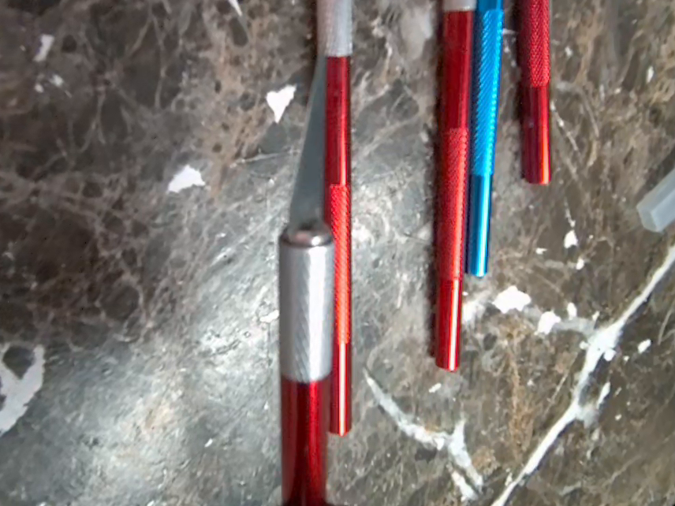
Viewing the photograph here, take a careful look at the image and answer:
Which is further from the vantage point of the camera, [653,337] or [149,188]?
[653,337]

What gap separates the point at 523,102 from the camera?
0.511 ft

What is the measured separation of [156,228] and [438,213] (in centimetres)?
7.7

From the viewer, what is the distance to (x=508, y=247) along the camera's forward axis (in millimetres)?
171

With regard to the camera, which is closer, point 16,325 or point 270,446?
point 16,325

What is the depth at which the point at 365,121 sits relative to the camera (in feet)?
0.448

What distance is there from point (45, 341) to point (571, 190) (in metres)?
0.158

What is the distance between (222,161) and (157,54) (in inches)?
1.01

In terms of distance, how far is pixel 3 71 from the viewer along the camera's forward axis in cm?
9.8

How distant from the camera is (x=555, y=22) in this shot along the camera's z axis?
156 mm

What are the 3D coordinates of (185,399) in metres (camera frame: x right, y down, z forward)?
(-0.039, 0.034, 0.133)

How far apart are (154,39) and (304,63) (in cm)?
3.5

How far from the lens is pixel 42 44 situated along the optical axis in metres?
0.099

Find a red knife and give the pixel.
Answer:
(307, 310)

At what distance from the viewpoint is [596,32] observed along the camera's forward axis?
6.50 inches

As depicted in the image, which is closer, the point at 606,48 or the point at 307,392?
the point at 307,392

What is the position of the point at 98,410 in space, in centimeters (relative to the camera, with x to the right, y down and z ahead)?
(-5.7, 3.5, 12.3)

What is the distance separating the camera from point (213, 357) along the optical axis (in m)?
0.133
